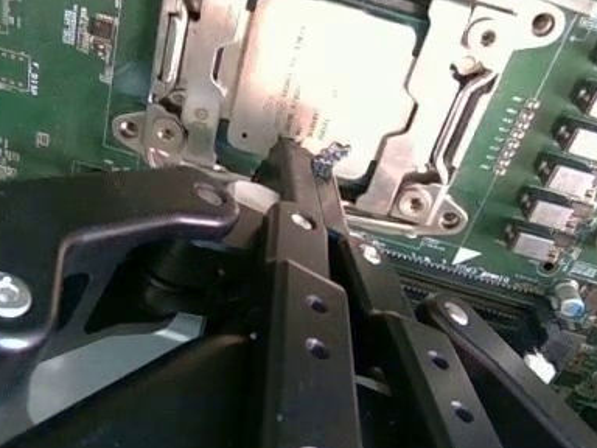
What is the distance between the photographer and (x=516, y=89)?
0.514ft

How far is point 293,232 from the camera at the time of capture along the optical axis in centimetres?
11.2

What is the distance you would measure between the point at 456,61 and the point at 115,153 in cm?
9.7

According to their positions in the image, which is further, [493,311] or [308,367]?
[493,311]

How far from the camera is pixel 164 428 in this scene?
69 millimetres

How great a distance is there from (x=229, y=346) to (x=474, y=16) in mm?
100

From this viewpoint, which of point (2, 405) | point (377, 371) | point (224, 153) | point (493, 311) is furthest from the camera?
point (493, 311)

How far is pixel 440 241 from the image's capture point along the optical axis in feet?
0.595

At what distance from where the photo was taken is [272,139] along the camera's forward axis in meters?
0.165

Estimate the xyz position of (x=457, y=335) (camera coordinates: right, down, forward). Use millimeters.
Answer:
(28, 20, 112)

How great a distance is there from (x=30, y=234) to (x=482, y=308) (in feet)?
0.474

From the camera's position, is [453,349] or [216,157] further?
[216,157]

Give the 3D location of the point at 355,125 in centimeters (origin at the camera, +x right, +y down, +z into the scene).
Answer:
(1.4, -2.5, 15.7)

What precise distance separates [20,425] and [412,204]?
0.405 ft

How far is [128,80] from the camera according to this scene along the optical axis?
0.538 ft

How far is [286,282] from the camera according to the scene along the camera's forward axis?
93 millimetres

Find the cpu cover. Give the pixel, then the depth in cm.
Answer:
[436, 67], 14.9 cm

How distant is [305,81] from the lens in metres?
0.152
